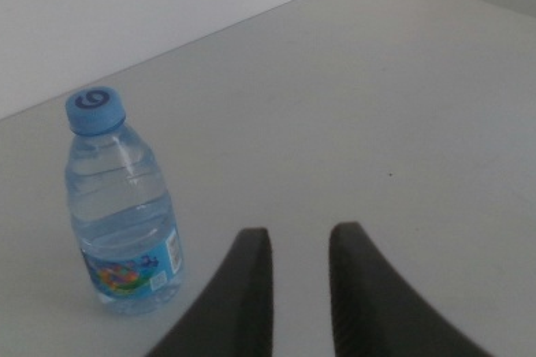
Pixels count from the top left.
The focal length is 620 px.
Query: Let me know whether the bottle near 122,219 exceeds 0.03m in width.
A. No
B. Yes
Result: B
